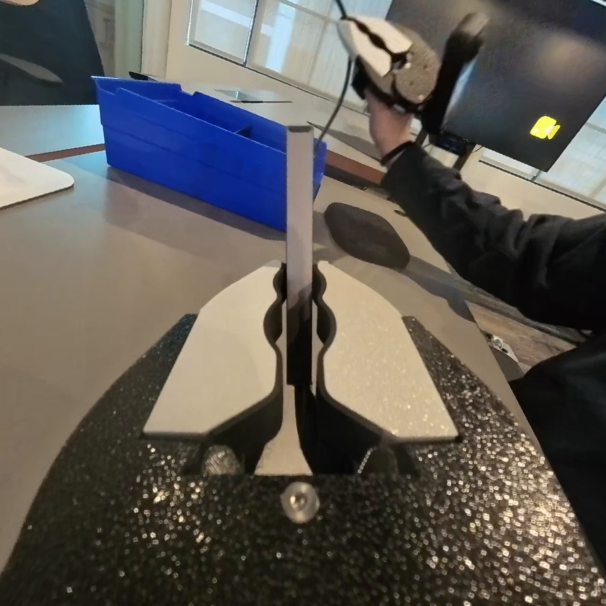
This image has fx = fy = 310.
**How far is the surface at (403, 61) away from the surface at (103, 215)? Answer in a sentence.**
The straight-line distance between the surface at (403, 61) and the surface at (103, 215) is 40.7 centimeters.

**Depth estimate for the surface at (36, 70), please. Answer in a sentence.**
The camera sees the surface at (36, 70) at a depth of 64.9 centimeters.

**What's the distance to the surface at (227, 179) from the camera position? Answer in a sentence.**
In this image, the depth of the surface at (227, 179) is roughly 39.4 centimeters.

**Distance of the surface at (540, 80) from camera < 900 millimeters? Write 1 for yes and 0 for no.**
0

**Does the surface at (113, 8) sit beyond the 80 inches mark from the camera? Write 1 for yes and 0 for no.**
1

